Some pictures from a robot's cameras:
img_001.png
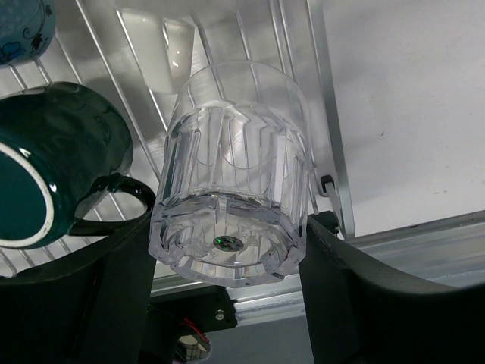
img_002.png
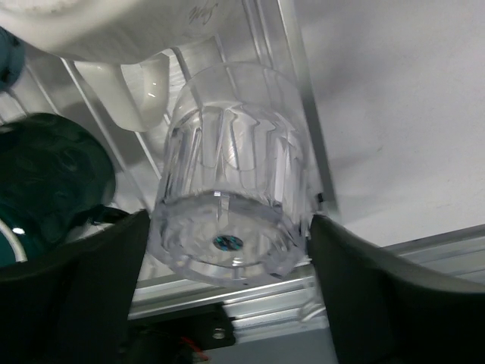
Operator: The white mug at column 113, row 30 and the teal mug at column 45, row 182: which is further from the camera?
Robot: teal mug
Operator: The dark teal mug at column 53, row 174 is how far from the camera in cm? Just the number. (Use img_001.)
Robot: 15.1
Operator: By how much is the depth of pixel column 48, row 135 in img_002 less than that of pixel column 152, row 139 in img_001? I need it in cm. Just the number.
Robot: 9.9
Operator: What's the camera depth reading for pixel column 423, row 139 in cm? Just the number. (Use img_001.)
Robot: 26.6
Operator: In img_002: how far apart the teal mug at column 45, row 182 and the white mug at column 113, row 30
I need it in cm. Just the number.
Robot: 11.8
